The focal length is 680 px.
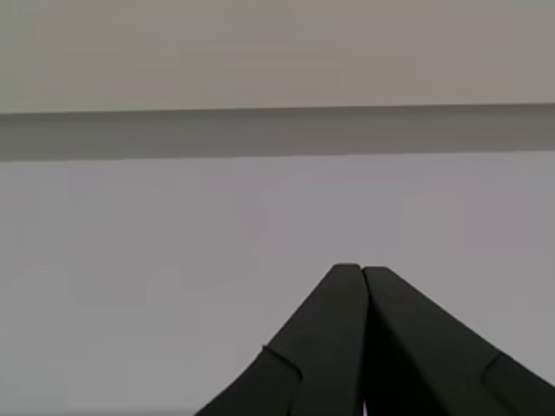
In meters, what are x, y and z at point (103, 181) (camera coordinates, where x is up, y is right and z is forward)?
(0.018, -0.118, 0.462)

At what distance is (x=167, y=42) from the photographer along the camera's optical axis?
38.2 centimetres

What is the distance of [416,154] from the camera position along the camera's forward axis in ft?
1.487

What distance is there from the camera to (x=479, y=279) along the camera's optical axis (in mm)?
488

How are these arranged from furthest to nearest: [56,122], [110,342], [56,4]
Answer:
[110,342], [56,122], [56,4]

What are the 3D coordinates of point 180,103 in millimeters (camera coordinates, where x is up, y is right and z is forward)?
(62, -58, 401)

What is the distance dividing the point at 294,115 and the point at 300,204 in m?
0.063

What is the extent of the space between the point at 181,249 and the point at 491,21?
0.256 m

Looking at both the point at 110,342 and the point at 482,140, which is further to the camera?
the point at 110,342

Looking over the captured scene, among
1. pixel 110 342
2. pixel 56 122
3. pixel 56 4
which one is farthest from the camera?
pixel 110 342

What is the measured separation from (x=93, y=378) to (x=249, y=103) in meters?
0.257

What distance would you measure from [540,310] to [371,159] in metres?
0.176

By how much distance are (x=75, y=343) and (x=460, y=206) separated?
298 millimetres

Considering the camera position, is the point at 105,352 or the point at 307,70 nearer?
the point at 307,70

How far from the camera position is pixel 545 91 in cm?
39.7

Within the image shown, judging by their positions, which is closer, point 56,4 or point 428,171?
point 56,4

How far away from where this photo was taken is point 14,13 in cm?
37.4

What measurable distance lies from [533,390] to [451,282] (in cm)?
43.7

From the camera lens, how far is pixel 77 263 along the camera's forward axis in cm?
48.6

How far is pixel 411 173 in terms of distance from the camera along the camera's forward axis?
459 mm

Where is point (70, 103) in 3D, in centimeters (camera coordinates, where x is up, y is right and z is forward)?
(6.2, -12.2, 40.1)

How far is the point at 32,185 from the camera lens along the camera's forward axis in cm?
46.4

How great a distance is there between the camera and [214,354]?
1.684 ft
